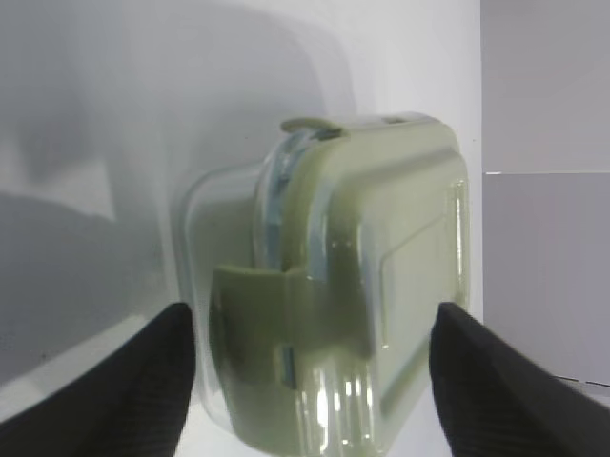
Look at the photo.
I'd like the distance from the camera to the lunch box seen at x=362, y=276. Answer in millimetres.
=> 117
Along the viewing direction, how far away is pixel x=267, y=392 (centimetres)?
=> 10.9
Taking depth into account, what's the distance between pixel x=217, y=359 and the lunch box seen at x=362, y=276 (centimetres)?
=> 4.1
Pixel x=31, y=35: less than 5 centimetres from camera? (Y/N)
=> N
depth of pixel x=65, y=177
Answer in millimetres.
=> 117
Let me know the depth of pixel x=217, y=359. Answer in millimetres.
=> 117
